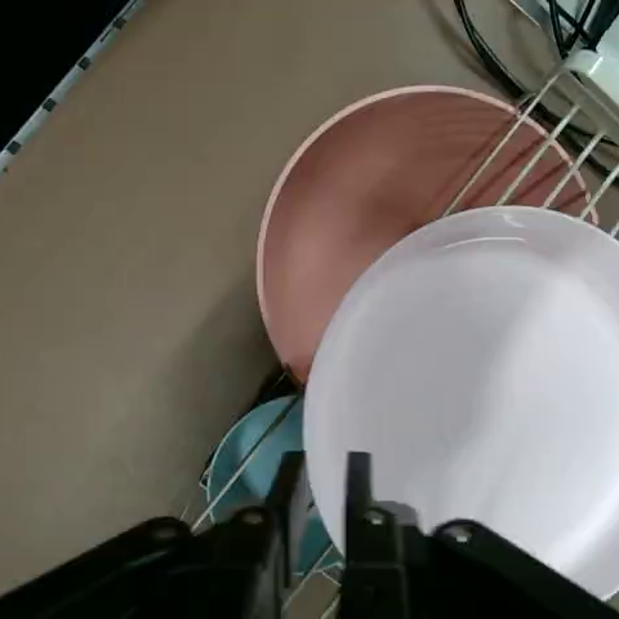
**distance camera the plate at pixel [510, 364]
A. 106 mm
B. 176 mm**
B. 176 mm

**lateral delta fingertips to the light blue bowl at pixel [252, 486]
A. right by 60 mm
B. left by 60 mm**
B. left by 60 mm

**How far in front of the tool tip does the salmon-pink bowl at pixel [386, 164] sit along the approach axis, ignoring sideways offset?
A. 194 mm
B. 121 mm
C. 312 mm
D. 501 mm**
A. 194 mm

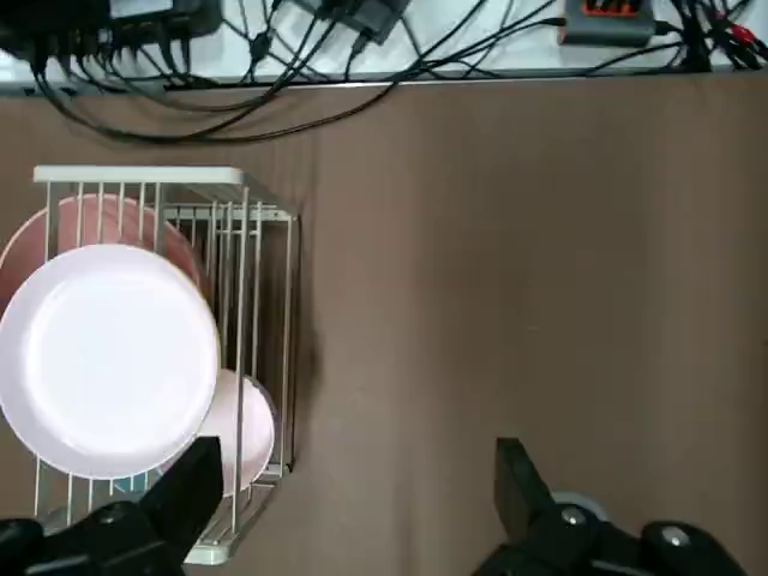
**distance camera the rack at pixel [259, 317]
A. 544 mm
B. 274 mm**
A. 544 mm

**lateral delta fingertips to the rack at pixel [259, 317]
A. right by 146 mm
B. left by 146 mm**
B. left by 146 mm

